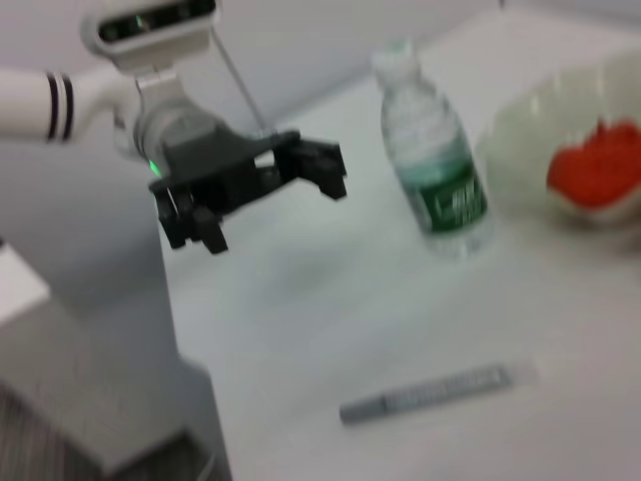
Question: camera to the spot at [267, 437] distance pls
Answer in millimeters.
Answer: Around 424 millimeters.

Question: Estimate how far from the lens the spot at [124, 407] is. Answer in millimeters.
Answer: Around 1195 millimeters.

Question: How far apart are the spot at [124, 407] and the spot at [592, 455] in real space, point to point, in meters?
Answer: Around 1.043 meters.

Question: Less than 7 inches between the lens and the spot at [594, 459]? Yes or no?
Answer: No.

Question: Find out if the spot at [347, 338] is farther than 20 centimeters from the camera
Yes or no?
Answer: Yes.

